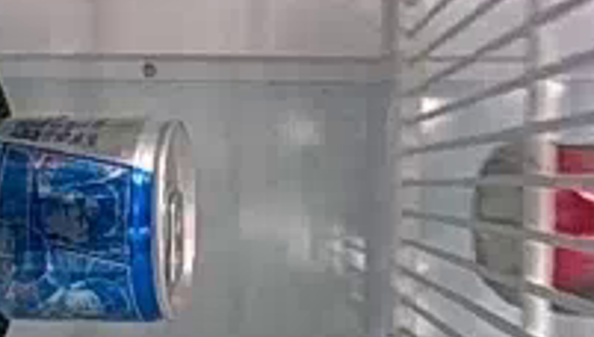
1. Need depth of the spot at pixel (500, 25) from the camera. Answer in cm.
about 39.3 cm
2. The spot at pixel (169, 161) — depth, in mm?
about 157 mm
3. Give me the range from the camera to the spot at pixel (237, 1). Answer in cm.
about 38.8 cm
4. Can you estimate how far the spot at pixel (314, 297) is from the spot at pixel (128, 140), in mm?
about 256 mm
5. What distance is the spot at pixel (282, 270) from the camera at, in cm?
about 38.8 cm
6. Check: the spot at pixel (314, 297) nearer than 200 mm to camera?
no
